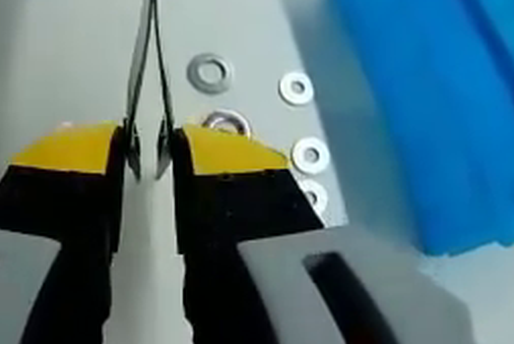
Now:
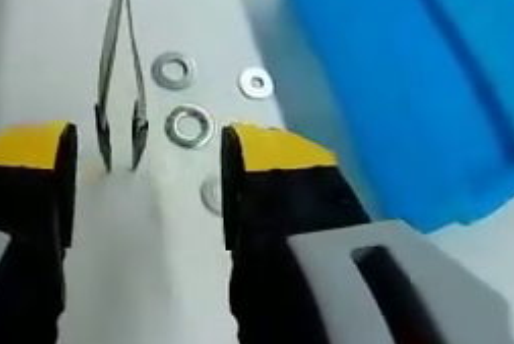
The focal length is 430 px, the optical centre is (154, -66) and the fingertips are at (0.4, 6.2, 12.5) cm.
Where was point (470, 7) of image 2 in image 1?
[513, 12]
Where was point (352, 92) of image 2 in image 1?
[395, 101]
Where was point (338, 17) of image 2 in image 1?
[385, 20]
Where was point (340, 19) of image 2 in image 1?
[387, 22]
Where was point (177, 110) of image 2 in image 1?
[213, 116]
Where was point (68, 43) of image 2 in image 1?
[95, 43]
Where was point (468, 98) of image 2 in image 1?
[508, 110]
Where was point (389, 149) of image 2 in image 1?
[431, 163]
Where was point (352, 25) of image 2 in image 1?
[400, 29]
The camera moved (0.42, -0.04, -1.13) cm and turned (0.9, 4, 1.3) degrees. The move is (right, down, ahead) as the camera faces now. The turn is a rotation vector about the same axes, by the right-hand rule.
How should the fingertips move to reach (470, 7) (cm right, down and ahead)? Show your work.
Match in image 1: (513, 12)
Lens distortion: too large to triangulate
Depth ≈ 20.2 cm
Right of the camera ≈ 18.8 cm
Down from the camera ≈ 4.3 cm
From the fingertips = (right, down, depth) - fingertips = (18.8, 4.3, 20.2) - (0.4, 6.2, 12.5) = (18.4, -1.9, 7.7) cm
Is that point where the fingertips would close? no
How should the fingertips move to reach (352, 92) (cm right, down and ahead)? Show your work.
Match in image 1: (395, 101)
Lens distortion: too large to triangulate
Depth ≈ 16.4 cm
Right of the camera ≈ 8.6 cm
Down from the camera ≈ 6.9 cm
From the fingertips = (right, down, depth) - fingertips = (8.6, 6.9, 16.4) - (0.4, 6.2, 12.5) = (8.2, 0.7, 3.9) cm
Is that point where the fingertips would close? no
